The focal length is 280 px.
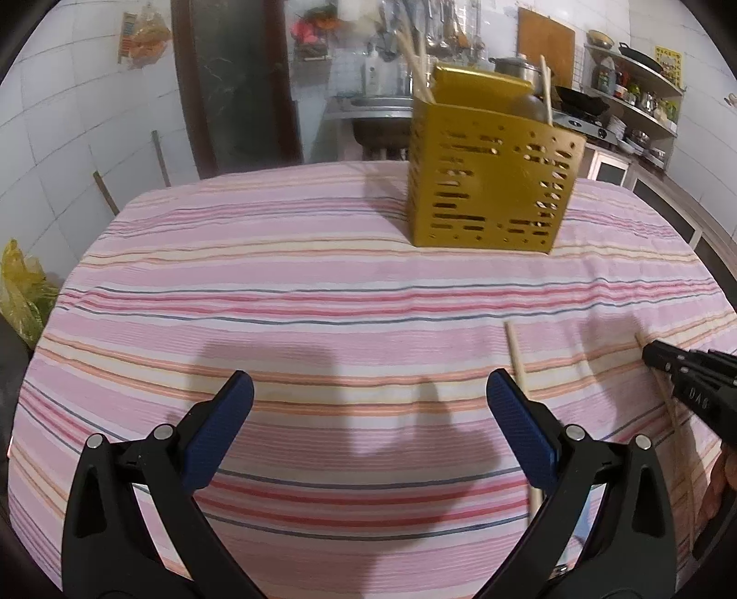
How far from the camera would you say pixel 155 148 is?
1163 millimetres

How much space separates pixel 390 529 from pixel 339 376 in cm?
9.4

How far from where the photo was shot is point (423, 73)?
19.7 cm

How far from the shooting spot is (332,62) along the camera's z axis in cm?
105.4

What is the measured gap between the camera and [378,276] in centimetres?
22.4

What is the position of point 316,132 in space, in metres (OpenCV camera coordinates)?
(-0.276, -0.864, 1.332)

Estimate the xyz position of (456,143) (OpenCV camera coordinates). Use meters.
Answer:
(0.066, -0.113, 0.187)

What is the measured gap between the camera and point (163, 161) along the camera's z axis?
1266 mm

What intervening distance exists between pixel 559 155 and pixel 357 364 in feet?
0.77

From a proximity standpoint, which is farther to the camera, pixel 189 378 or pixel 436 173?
pixel 436 173

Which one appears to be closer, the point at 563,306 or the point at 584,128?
the point at 563,306

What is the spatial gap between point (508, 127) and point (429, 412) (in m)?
0.21

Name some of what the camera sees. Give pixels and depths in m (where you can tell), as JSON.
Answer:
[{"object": "pink striped cloth", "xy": [276, 286], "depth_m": 0.217}, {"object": "yellow bag", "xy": [18, 290]}]

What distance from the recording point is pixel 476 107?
0.22m

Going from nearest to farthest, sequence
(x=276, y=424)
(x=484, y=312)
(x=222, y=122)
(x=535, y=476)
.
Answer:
1. (x=535, y=476)
2. (x=276, y=424)
3. (x=484, y=312)
4. (x=222, y=122)

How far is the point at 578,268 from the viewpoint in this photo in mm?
230

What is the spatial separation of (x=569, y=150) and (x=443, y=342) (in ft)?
0.65

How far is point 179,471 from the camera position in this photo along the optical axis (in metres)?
0.05
